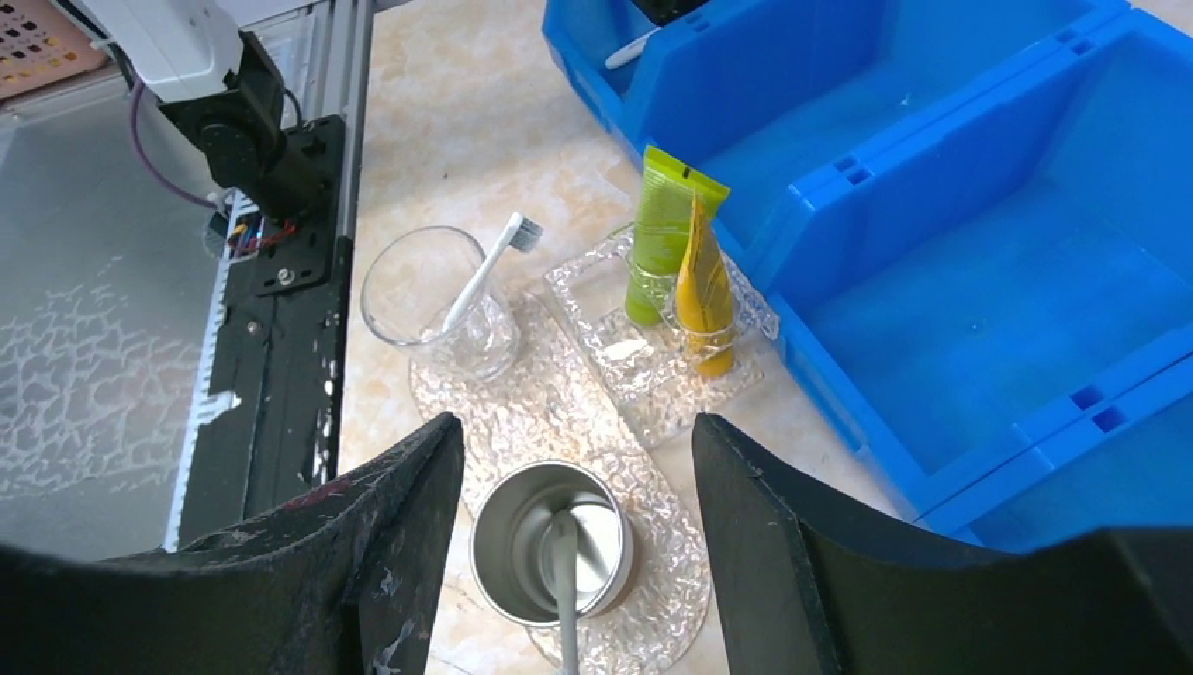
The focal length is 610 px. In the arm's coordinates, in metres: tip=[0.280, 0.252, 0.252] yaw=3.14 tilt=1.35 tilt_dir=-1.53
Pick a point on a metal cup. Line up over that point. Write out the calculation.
Metal cup: pixel (545, 488)
Going straight down, the gripper lands at: (669, 558)
Error right in the image ≈ -0.060 m
Error up in the image ≈ 0.030 m
Image right, in the arm's axes = (cos(yaw), sin(yaw)) = (cos(3.14), sin(3.14)) = (-1.000, 0.002)
Image up, in the arm's axes = (-sin(yaw), cos(yaw)) = (-0.002, -1.000)
Move = error right × image right + error up × image up = -0.060 × (-1.000, 0.002) + 0.030 × (-0.002, -1.000) = (0.060, -0.030) m
New position = tip + move = (0.280, 0.252) + (0.060, -0.030) = (0.340, 0.222) m
Length of the move = √(0.060² + (-0.030)²) = 0.067 m
Lined up to begin with (within 0.02 m)? 0.067 ≥ 0.02, so no
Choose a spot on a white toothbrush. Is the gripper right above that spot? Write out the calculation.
White toothbrush: pixel (519, 238)
Going straight down, the gripper lands at: (669, 558)
Error right in the image ≈ -0.052 m
Error up in the image ≈ 0.131 m
Image right, in the arm's axes = (cos(yaw), sin(yaw)) = (cos(3.14), sin(3.14)) = (-1.000, 0.002)
Image up, in the arm's axes = (-sin(yaw), cos(yaw)) = (-0.002, -1.000)
Move = error right × image right + error up × image up = -0.052 × (-1.000, 0.002) + 0.131 × (-0.002, -1.000) = (0.052, -0.131) m
New position = tip + move = (0.280, 0.252) + (0.052, -0.131) = (0.332, 0.121) m
Length of the move = √(0.052² + (-0.131)²) = 0.141 m
Lined up (within 0.02 m)? 0.141 ≥ 0.02, so no
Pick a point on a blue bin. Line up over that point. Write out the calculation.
Blue bin: pixel (975, 270)
Going straight down, the gripper lands at: (669, 558)
Error right in the image ≈ 0.206 m
Error up in the image ≈ 0.166 m
Image right, in the arm's axes = (cos(yaw), sin(yaw)) = (cos(3.14), sin(3.14)) = (-1.000, 0.002)
Image up, in the arm's axes = (-sin(yaw), cos(yaw)) = (-0.002, -1.000)
Move = error right × image right + error up × image up = 0.206 × (-1.000, 0.002) + 0.166 × (-0.002, -1.000) = (-0.206, -0.166) m
New position = tip + move = (0.280, 0.252) + (-0.206, -0.166) = (0.074, 0.086) m
Length of the move = √((-0.206)² + (-0.166)²) = 0.265 m
Lined up to begin with (within 0.02 m)? 0.265 ≥ 0.02, so no
